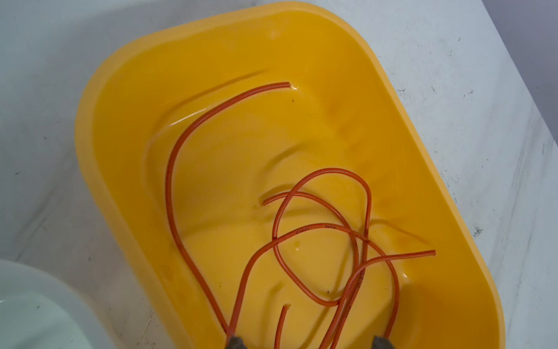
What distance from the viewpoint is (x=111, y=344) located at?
11.1cm

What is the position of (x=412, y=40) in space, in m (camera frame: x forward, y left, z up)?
(0.290, -0.137, 0.127)

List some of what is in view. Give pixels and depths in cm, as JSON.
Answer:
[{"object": "yellow bin", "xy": [128, 79], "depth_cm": 14.2}]

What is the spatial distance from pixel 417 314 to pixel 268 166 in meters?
0.155

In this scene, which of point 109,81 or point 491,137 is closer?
point 109,81

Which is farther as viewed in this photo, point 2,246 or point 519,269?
point 519,269

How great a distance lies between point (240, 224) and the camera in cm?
19.6

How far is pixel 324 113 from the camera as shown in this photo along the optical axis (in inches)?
9.00

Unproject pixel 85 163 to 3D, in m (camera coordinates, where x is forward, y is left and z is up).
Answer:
(0.122, 0.072, 0.004)

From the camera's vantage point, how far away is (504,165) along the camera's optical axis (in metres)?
0.293

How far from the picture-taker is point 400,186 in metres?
0.199

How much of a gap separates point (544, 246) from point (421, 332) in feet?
0.655

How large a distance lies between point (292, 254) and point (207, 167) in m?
0.078

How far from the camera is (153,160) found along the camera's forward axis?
7.29 inches

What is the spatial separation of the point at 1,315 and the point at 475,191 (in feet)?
1.144

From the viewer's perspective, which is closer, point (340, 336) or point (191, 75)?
point (191, 75)

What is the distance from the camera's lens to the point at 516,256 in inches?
10.60

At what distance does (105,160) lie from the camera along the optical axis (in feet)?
0.433
